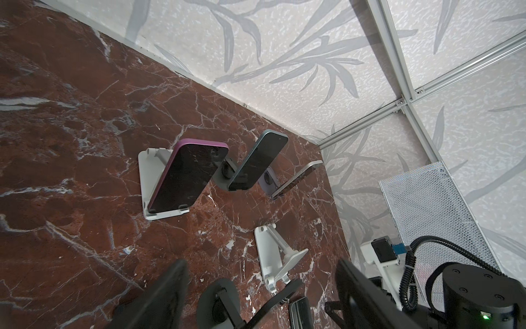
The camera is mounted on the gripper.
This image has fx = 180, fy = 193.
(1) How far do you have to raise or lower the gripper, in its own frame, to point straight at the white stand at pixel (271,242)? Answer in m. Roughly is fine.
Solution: 0.27 m down
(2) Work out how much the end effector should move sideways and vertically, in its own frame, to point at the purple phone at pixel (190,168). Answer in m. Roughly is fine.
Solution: 0.09 m to the left, 0.03 m down
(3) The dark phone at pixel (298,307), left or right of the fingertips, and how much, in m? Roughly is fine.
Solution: 0.09 m to the right
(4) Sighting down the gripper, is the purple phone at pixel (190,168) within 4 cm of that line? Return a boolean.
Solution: False
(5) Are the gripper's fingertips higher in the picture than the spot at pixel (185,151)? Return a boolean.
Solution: False
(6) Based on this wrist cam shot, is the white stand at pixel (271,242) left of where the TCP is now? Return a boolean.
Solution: False
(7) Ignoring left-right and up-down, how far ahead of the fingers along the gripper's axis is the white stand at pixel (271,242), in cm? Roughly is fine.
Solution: 26 cm
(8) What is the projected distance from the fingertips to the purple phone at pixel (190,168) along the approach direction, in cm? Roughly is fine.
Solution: 15 cm
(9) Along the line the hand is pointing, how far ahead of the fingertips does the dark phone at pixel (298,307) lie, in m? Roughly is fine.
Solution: 0.18 m
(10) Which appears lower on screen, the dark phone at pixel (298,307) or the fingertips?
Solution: The dark phone at pixel (298,307)
